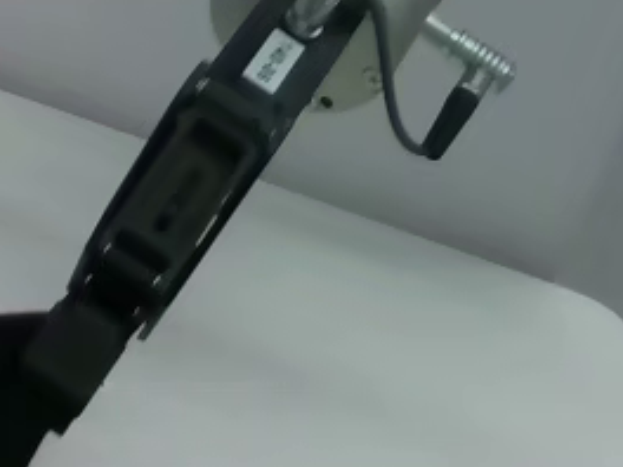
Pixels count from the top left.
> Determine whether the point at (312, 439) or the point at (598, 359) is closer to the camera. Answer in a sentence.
The closer one is the point at (312, 439).
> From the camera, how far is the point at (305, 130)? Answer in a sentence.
I'd estimate 85.0 centimeters.
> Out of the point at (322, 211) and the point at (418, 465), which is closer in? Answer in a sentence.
That's the point at (418, 465).
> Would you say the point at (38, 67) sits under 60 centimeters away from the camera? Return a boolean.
false
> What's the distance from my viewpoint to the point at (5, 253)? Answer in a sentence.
It's about 61.1 centimeters away.
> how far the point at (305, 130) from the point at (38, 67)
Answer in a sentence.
The distance is about 16.3 centimeters.
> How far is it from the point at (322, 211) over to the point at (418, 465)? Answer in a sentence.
It's about 28.8 centimeters.
